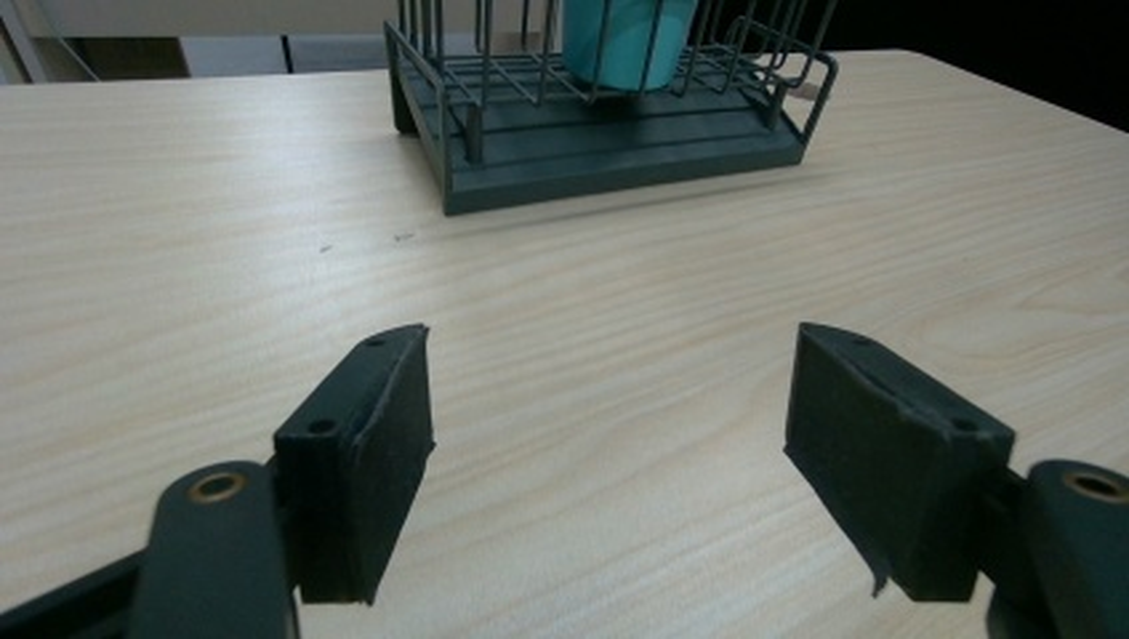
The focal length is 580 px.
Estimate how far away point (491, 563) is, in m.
0.150
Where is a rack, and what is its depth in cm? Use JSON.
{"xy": [533, 137], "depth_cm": 29.4}
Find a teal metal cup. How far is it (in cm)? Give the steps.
Location: (621, 73)
Edges: (563, 45), (682, 45)
Size in pixels = 682 − 563 = 119 px
Actual size ≈ 6.0 cm
Depth = focal length × actual size ÷ size in pixels = 580 × 6.0 ÷ 119 = 29.2 cm
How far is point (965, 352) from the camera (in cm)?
23.9
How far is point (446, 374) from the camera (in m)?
0.197
